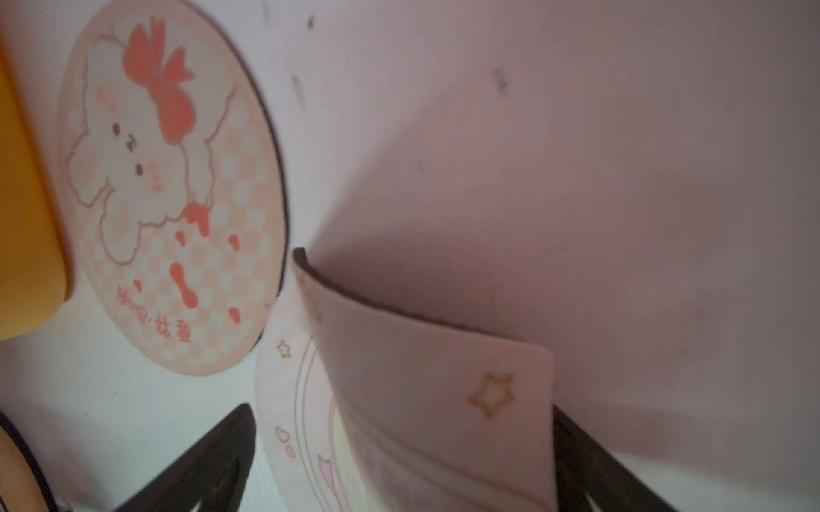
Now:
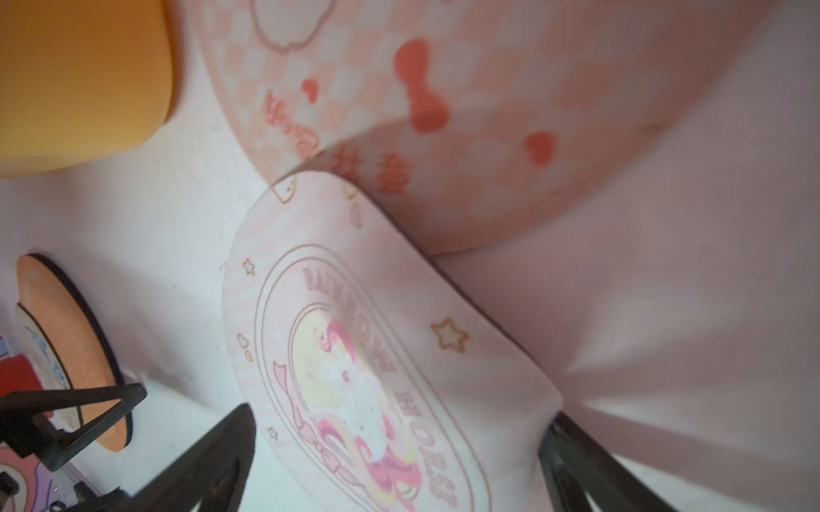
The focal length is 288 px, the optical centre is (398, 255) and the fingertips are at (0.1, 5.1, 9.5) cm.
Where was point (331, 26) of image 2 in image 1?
[140, 254]
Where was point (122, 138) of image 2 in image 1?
[35, 317]
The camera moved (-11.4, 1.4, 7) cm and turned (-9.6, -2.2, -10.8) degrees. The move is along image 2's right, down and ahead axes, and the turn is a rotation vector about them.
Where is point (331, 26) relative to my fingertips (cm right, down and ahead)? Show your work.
Match in image 1: (140, 254)
Lens distortion: small
With the camera's turn undone = (140, 254) rotated by (9.6, 2.2, 10.8) degrees = (161, 159)
Parallax in x = 161 - 331 = -170 px
Pixels from centre = 161 - 398 = -237 px
Depth = (focal length * move right - pixels from centre * move ahead) / parallax = (288 * (-11.4) - (-237) * 7) / (-170) = (-3283.2 - (-1659)) / (-170) = -1624.2 / (-170) = 9.6 cm
Right of the camera ~ -2.2 cm
Down from the camera ~ -7.2 cm
From the fingertips = (right, down, depth) - fingertips = (-2.2, -7.2, 9.6) - (0.1, 5.1, 9.5) = (-2.3, -12.3, 0.1) cm
Would the fingertips close on that exact spot? no
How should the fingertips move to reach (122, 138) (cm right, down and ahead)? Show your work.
Match in image 1: (35, 317)
Lens distortion: small, but non-square pixels can throw off triangulation
Depth ~ 12.5 cm
Right of the camera ~ -12.0 cm
Down from the camera ~ -4.8 cm
From the fingertips = (right, down, depth) - fingertips = (-12.0, -4.8, 12.5) - (0.1, 5.1, 9.5) = (-12.1, -9.9, 3.0) cm
Would the fingertips close on that exact spot? no
